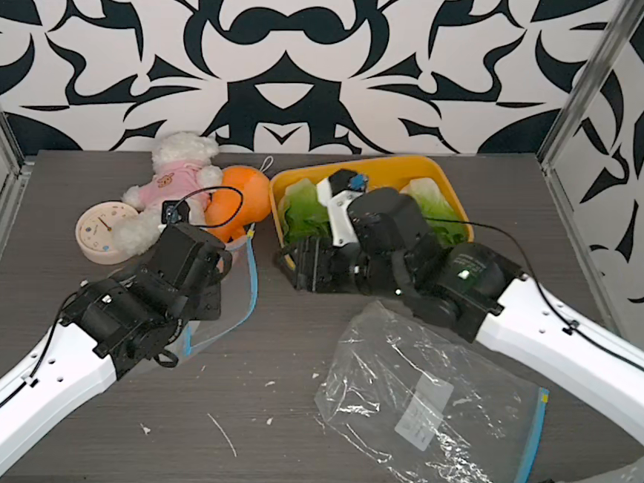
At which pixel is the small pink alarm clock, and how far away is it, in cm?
(95, 240), 105.1 cm
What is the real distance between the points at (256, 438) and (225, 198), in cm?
43.9
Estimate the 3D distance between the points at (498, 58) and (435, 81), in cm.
12.3
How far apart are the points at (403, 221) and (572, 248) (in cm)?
75.1
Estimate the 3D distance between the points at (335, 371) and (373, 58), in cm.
60.0
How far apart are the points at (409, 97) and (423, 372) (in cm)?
57.6
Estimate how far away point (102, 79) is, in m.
1.119
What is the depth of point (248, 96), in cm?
115.3
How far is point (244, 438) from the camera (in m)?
0.857
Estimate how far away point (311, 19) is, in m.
1.023
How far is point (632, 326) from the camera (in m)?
1.032
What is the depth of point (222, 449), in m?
0.847
